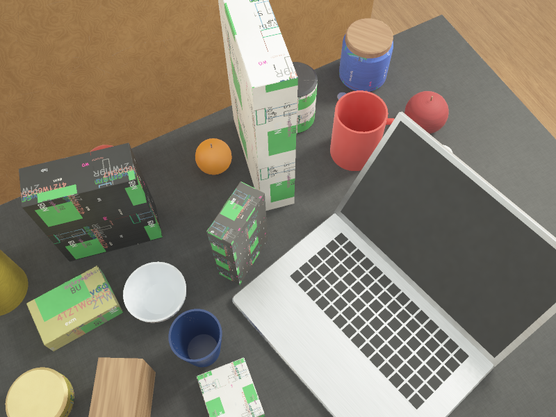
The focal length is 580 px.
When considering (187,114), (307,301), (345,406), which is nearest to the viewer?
(345,406)

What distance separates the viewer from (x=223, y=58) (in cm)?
130.2

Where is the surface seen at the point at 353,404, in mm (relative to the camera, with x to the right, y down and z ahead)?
(105, 273, 810)

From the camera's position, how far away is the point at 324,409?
32.21 inches

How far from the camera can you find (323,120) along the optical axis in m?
1.045

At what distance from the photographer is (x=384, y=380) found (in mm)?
824

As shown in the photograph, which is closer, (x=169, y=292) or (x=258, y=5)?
(x=258, y=5)

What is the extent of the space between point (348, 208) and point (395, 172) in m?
0.108

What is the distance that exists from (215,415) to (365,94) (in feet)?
1.760

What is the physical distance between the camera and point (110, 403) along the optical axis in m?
0.740

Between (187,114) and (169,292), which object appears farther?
(187,114)

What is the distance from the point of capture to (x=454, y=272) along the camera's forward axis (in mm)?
835

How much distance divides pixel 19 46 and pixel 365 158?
24.94 inches

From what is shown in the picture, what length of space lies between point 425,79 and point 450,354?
0.514m

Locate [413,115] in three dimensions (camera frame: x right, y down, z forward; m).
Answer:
(0.230, -0.157, 0.986)

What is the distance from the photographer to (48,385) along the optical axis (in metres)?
0.803

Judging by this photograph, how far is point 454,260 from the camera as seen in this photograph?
830mm

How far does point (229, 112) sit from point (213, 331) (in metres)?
0.414

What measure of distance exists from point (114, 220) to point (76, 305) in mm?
136

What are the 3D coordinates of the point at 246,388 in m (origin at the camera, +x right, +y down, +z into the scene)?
(-0.044, 0.250, 0.806)

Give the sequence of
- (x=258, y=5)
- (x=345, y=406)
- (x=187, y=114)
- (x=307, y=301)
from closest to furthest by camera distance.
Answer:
(x=258, y=5) < (x=345, y=406) < (x=307, y=301) < (x=187, y=114)

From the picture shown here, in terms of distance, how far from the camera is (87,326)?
854mm
